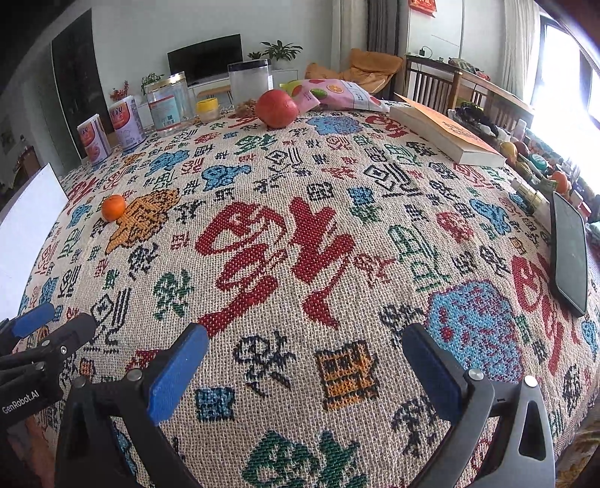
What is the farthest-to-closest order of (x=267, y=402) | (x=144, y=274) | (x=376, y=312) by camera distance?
(x=144, y=274), (x=376, y=312), (x=267, y=402)

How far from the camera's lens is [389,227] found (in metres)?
0.177

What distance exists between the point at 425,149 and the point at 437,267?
0.224 metres

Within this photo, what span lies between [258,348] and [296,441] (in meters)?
0.057

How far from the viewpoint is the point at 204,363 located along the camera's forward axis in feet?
0.377

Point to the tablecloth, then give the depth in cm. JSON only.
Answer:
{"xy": [300, 244], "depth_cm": 17.0}

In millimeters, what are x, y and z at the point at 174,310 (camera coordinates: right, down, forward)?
(-87, 35, 136)

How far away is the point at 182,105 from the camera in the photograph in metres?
0.338

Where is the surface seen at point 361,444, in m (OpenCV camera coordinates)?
(0.029, 0.094, 0.086)

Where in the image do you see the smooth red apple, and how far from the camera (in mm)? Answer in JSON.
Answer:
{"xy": [276, 109], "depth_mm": 284}

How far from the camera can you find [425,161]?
254 mm

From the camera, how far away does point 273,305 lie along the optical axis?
0.139m

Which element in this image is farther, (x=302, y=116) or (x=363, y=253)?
(x=302, y=116)

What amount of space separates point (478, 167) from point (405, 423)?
36.0 cm

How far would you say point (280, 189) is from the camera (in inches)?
8.05

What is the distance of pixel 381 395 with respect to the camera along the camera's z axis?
0.102 metres

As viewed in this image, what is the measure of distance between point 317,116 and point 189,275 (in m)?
0.357

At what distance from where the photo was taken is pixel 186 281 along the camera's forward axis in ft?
0.494
